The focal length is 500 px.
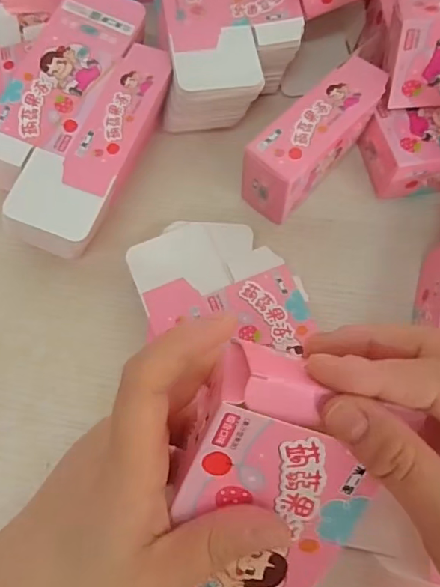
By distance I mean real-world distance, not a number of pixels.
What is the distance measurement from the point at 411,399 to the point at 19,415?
31.1 cm

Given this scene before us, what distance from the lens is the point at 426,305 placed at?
38.2cm

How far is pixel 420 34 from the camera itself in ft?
1.18

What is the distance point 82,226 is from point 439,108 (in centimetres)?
30.1

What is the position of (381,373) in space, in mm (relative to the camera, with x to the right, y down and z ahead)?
(55, 28, 175)

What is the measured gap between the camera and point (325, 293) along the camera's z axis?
1.356 feet

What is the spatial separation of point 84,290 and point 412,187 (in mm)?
287

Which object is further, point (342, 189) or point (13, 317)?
point (342, 189)

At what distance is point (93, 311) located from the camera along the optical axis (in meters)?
0.41

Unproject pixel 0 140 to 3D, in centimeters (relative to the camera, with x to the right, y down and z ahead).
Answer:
(-16.8, -11.7, 37.1)

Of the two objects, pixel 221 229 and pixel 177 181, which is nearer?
pixel 221 229

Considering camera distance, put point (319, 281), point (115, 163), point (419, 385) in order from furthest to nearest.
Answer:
point (319, 281) > point (115, 163) > point (419, 385)

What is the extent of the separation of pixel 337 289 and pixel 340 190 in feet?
0.30

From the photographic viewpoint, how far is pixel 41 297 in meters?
0.40

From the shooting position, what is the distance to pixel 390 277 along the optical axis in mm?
414

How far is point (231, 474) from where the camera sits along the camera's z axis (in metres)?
0.19

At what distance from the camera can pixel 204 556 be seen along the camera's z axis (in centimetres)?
18.3

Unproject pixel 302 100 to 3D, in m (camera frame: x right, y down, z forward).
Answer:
(0.064, -0.151, 0.389)

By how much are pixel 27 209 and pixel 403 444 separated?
0.987ft

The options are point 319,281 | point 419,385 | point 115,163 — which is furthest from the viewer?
point 319,281

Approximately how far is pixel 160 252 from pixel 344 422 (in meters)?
0.25

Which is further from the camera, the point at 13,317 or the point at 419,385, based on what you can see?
the point at 13,317

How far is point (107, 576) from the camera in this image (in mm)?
179
